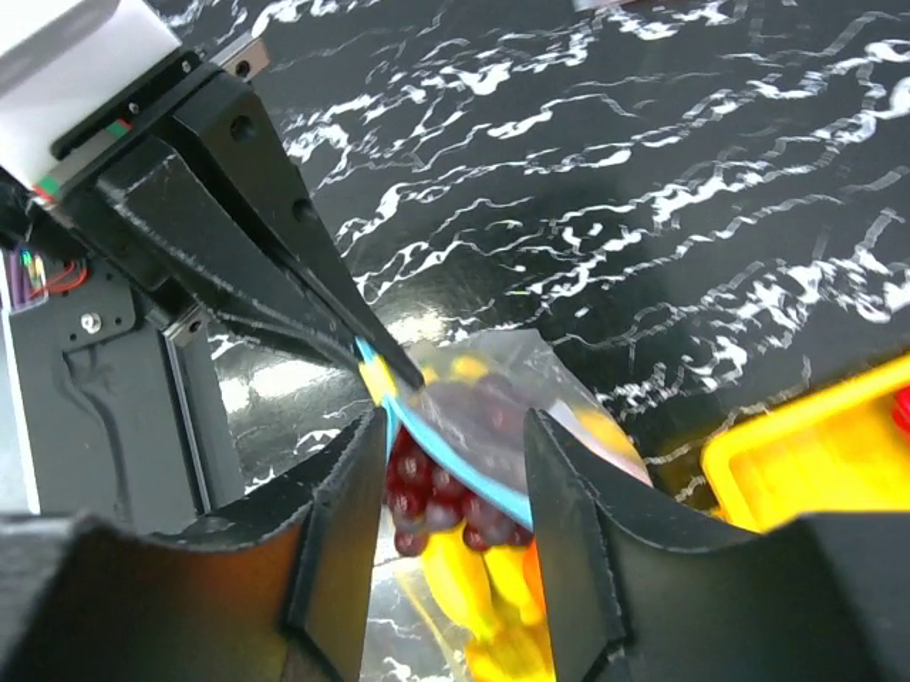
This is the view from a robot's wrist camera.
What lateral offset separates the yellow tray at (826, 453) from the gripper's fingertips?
The TCP must translate sideways to align with the yellow tray, by 26.4 centimeters right.
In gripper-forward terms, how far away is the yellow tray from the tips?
Ignoring sideways offset, the yellow tray is ahead of the fingertips along the approach axis by 11.4 centimeters.
